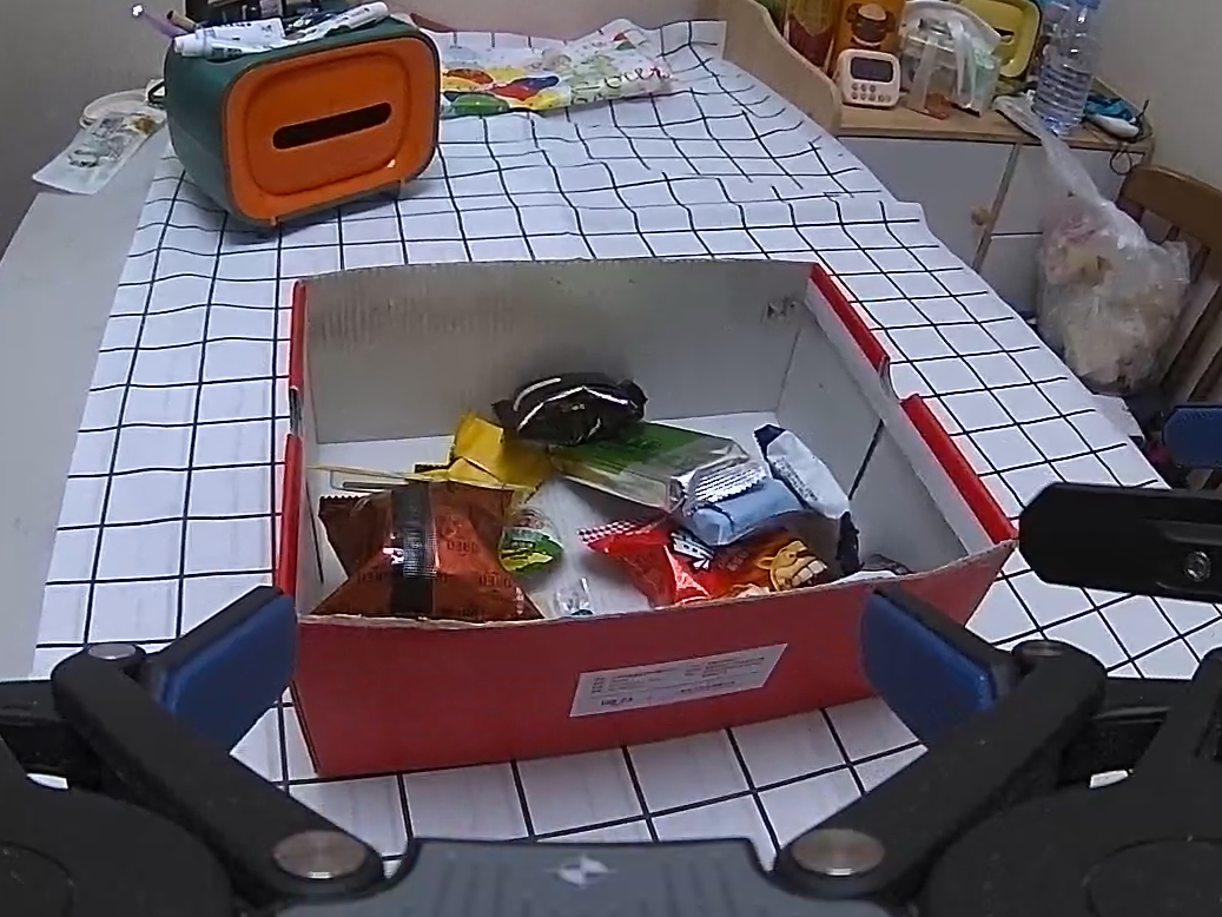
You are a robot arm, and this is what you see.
1. Seen from the camera, does the cluttered side cabinet located at (x=944, y=35) appear closer or farther than the red cardboard box located at (x=649, y=690)?
farther
2. Looking at the picture, is the red cardboard box located at (x=649, y=690) down or up from the cluttered side cabinet located at (x=944, y=35)? Just say which.
down
3. Camera directions only: what left/right, up/down and forward/back move takes the cluttered side cabinet located at (x=944, y=35) to the folded colourful cloth located at (x=555, y=71)? Use centimetres. Positive means right and down and forward.
[-45.9, +6.8, +0.4]
4. Express, in the camera's frame, the shift needed to bring the shiny red-brown pack located at (x=431, y=554) to the location of the cluttered side cabinet located at (x=944, y=35): left/right, up/down, forward/back. Use centimetres. Use signs: + is right and down and forward.
[+48.5, -47.1, +61.6]
